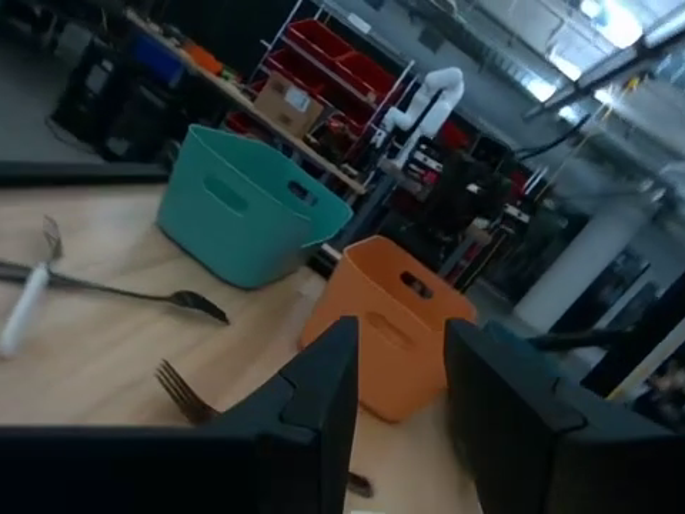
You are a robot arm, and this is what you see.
Kindly provide the distance between pixel x=140, y=166 and pixel x=280, y=112. [m] Number only. -> 2.29
Say how much deeper pixel x=119, y=93 sits than pixel x=377, y=447. [m] Number only. -> 2.34
What is the distance between the camera and pixel x=582, y=270? [m] Number only. -> 4.88
Which is further into the scene, pixel x=90, y=69 or pixel x=230, y=33? -> pixel x=230, y=33
does the camera sit more than 0.9 m from pixel x=140, y=166 -> no
How far are pixel x=230, y=33 and pixel x=90, y=69 from each other? [m] Number only. -> 1.65
